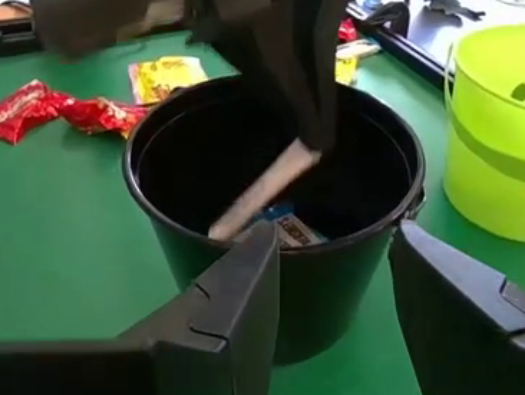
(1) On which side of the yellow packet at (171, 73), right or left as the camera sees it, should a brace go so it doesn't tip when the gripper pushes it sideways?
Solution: Left.
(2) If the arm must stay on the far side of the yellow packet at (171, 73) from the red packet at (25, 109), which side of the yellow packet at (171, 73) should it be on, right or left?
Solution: Right.
